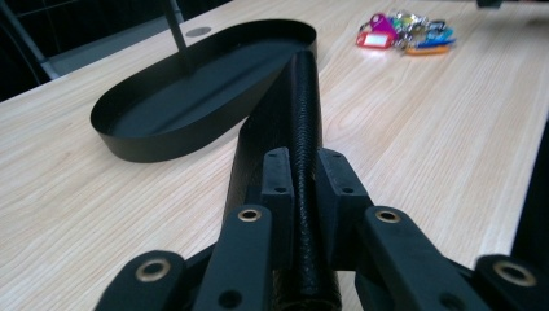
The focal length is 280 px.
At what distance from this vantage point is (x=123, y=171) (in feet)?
0.85

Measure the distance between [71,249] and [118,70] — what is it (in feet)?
1.08

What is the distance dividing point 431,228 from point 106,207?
0.24m

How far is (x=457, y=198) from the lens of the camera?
0.625 feet

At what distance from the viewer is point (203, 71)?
1.275 ft

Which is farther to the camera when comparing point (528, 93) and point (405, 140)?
point (528, 93)

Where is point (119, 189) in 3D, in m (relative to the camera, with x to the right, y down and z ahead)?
(-0.135, 0.030, 0.243)

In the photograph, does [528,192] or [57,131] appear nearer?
[528,192]

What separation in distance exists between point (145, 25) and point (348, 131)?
1696 millimetres

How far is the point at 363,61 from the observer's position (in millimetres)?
349

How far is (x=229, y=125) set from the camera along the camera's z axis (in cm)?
28.1

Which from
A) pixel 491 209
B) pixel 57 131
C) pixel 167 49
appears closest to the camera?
pixel 491 209

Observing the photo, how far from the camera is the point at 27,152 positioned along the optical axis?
305 mm

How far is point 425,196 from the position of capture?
0.642 feet

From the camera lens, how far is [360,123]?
262mm

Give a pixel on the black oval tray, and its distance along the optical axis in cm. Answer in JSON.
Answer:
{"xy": [194, 91], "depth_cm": 35.3}

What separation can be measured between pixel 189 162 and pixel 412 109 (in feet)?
0.71

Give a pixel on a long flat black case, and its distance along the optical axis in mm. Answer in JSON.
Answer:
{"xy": [301, 97], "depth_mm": 180}

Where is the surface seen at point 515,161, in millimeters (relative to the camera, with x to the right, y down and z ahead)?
(179, 4, 207)
